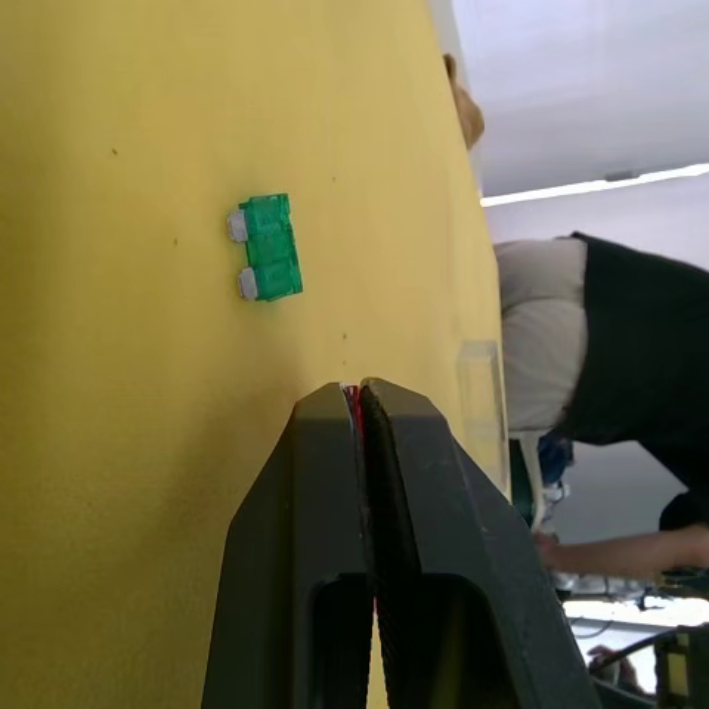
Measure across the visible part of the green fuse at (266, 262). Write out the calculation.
Physical span ~ 2.1 cm
Opposite edges: (256, 197), (273, 300)
Apparent span = sqrt((273 - 256)**2 + (300 - 197)**2) = 104 px
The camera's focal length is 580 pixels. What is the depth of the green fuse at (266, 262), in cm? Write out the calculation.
Depth = focal length * physical span / apparent span = 580 * 2.1 / 104 = 11.7 cm
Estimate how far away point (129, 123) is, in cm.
9.7
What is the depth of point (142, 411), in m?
0.089
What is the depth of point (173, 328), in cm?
9.9
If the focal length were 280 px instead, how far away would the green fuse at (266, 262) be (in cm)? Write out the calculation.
Depth = focal length * physical span / apparent span = 280 * 2.1 / 104 = 5.7 cm
